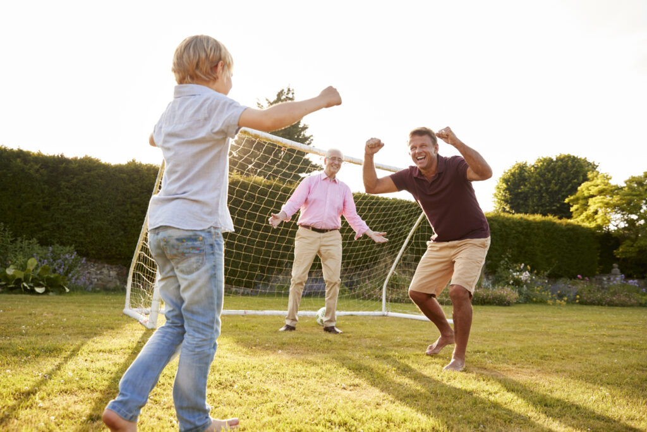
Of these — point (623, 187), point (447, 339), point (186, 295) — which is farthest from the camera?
point (623, 187)

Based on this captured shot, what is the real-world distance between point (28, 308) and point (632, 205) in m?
16.7

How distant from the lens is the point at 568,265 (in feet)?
44.4

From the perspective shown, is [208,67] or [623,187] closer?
[208,67]

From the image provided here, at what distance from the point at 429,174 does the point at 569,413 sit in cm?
184

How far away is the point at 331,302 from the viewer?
4.73 metres

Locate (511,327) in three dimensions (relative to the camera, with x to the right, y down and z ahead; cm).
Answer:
(244, 144, 568)

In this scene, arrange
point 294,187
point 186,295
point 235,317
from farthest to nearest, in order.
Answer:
point 294,187 → point 235,317 → point 186,295

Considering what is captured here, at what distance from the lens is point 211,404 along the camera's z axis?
7.00ft

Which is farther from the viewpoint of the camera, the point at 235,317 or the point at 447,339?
the point at 235,317

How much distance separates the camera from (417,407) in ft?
7.32

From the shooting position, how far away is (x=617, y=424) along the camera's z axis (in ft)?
6.97

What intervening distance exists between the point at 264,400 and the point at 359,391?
1.82 feet

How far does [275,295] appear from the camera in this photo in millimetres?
8633

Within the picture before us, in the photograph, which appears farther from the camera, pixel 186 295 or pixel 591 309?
pixel 591 309

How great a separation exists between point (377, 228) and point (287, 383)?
274 inches

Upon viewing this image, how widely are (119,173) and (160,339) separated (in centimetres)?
774

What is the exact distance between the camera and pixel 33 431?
169cm

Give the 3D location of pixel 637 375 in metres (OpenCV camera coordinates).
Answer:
(2.25, 1.14, 3.13)

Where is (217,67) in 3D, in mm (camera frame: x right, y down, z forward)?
(-412, -576, 1701)

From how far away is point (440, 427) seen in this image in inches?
77.1

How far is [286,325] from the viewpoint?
4586 millimetres

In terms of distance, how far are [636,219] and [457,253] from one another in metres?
14.4
